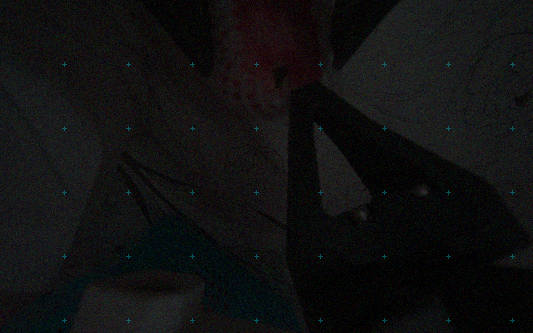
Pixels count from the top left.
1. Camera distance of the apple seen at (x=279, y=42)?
Approx. 8.9 centimetres
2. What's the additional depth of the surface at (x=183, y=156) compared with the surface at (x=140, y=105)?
Approx. 2.6 centimetres
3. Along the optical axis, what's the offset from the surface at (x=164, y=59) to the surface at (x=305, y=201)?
Approx. -9.0 centimetres
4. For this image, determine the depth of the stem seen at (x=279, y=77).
Approx. 9.4 centimetres
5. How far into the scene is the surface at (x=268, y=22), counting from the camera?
Approx. 8.6 centimetres
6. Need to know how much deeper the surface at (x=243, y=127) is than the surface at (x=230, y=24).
Approx. 9.8 centimetres
